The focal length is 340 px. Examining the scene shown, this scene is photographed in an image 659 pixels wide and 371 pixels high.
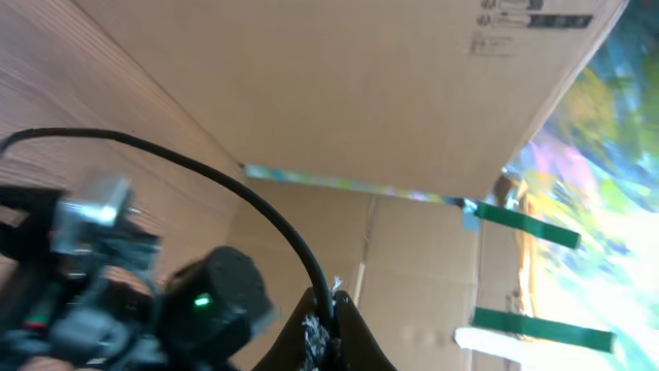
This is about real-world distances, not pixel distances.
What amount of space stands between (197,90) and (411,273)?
0.724 metres

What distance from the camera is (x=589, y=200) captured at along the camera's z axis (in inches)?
36.99

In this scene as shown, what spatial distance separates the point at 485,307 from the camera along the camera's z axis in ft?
2.914

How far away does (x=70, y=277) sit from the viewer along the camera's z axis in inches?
8.37

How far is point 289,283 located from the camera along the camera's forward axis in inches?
38.87

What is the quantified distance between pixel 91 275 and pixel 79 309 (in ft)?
0.122

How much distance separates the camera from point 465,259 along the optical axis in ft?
3.081

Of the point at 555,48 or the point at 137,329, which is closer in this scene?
the point at 137,329

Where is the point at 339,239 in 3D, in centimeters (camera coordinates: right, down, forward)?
(2.7, 16.1, 101.2)

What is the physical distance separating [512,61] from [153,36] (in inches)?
22.77

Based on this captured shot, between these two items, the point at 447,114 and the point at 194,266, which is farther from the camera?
the point at 447,114

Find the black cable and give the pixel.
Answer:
(213, 173)

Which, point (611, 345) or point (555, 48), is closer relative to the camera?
point (555, 48)

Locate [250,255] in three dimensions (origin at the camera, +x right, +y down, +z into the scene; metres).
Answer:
(-0.247, 0.213, 1.038)

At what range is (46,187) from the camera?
53.0cm

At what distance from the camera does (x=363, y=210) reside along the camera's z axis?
1.032m

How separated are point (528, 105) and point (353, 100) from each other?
0.965 feet

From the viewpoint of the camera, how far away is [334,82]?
59.4 cm
